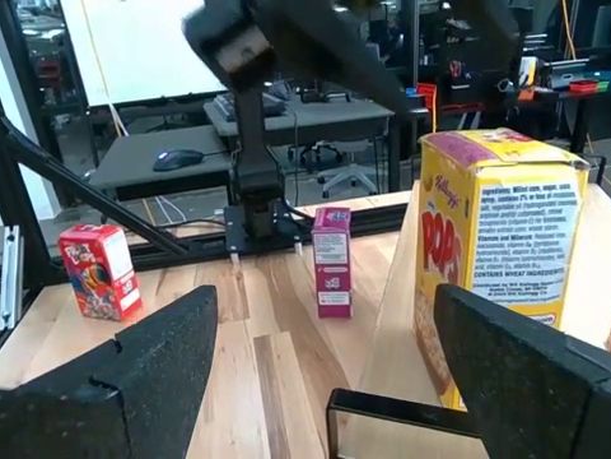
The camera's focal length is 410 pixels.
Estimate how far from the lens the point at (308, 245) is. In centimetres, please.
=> around 71.7 cm
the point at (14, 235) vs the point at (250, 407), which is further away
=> the point at (14, 235)
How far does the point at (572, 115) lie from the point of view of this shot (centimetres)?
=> around 317.6 cm
